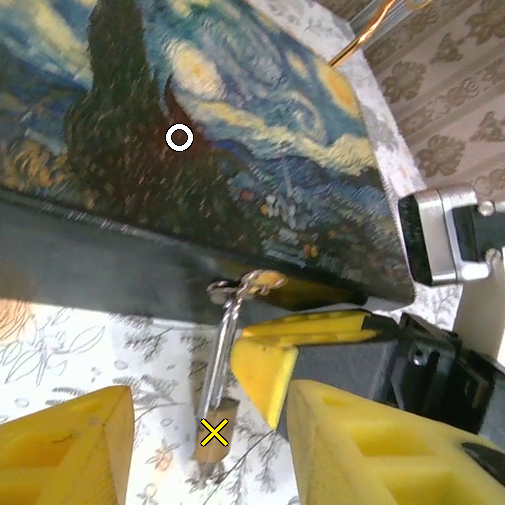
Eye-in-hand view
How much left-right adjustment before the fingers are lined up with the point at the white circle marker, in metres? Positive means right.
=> -0.011
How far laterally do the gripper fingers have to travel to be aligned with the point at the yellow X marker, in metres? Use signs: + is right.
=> 0.003
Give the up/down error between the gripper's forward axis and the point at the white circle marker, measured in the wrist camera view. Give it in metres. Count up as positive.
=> 0.043
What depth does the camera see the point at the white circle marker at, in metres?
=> 0.158
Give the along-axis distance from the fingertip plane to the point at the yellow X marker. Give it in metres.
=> 0.065
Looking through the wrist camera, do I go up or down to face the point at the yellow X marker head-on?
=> down
